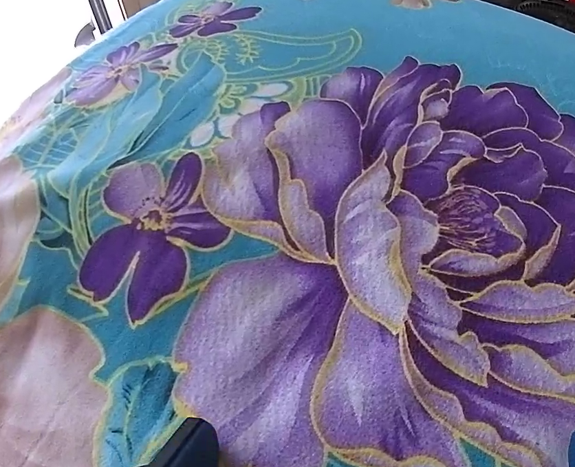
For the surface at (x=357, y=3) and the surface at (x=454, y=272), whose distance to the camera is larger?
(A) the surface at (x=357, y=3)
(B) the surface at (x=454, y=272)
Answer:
A
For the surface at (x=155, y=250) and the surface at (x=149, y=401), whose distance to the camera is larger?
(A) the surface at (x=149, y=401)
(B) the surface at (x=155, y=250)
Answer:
B
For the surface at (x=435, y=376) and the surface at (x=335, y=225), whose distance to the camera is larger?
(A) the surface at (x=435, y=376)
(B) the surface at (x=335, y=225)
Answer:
B
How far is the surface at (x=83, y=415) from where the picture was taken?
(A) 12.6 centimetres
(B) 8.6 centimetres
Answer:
A
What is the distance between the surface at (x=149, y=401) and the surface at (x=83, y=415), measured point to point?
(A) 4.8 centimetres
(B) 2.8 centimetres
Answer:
B
